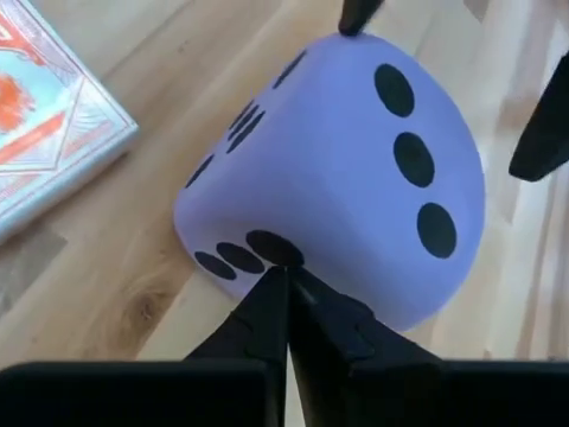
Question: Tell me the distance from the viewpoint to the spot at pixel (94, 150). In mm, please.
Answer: Roughly 123 mm.

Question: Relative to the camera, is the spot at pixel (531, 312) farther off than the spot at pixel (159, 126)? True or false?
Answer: True.

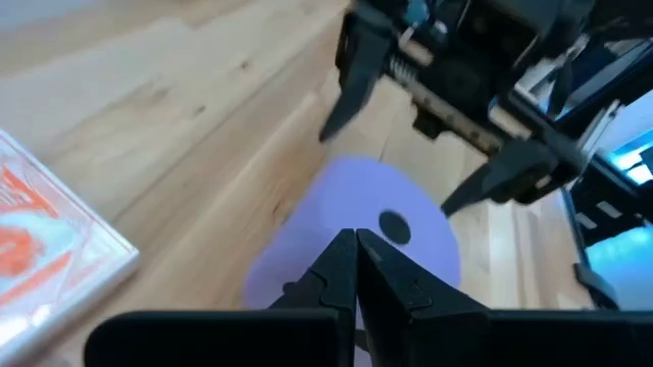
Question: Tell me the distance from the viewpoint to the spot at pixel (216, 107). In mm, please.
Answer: Roughly 244 mm.

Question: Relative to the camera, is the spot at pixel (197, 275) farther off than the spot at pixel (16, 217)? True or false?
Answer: True.

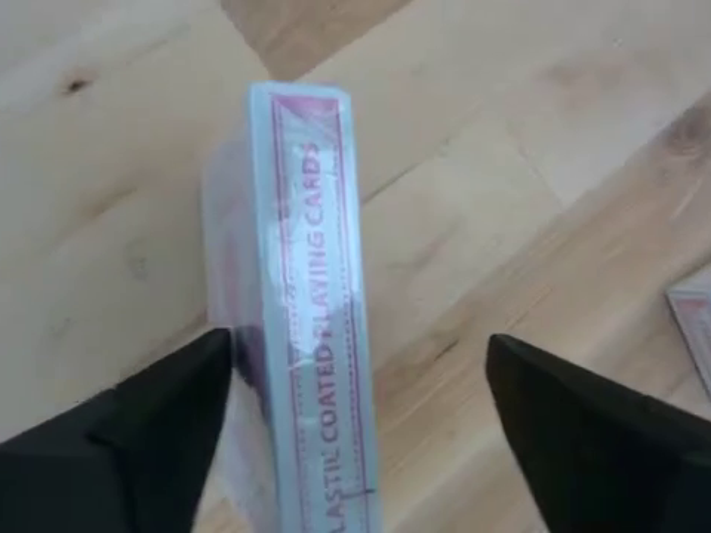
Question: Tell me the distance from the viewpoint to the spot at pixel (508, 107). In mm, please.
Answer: Roughly 170 mm.

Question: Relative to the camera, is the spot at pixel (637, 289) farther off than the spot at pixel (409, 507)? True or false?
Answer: True.

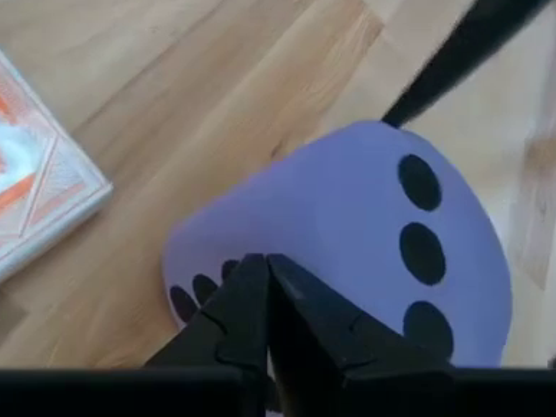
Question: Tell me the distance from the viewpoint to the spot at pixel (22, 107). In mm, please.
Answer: Roughly 138 mm.

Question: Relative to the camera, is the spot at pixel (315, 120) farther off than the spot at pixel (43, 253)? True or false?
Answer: True.

